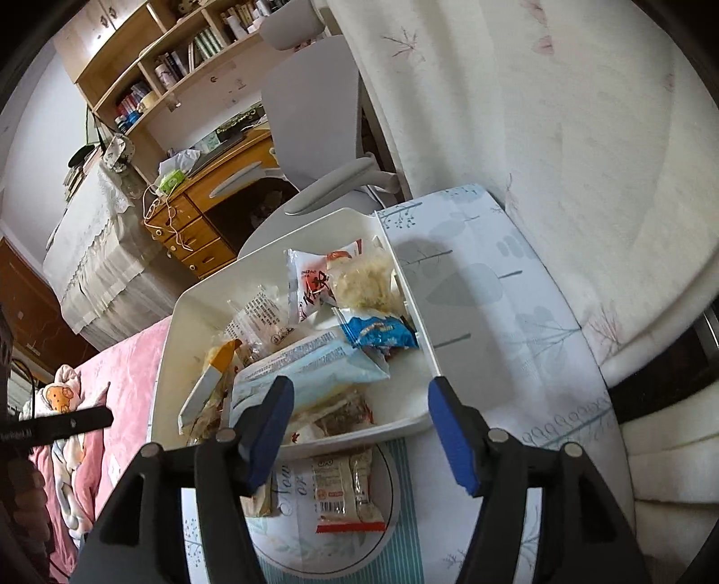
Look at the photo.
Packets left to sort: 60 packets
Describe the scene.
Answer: A gripper with blue-padded fingers is held over a table with a leaf-patterned cloth, where a white bin holds assorted packaged snacks. More packets lie on the cloth in front of the bin. Behind it are a grey office chair, a wooden desk with bookshelves, pink bedding and a pale curtain.
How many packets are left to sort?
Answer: 60 packets
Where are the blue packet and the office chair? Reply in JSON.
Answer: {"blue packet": "in the white bin", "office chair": "next to the wooden desk"}
Find the distance between the red-edged snack packet located at (x=343, y=492) and the camera.
Answer: Roughly 20.2 cm.
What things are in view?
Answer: A white bin of snack packets, a patterned tablecloth, a grey office chair, a wooden desk with shelves, a pale curtain, pink bedding and black-and-blue gripper fingers.
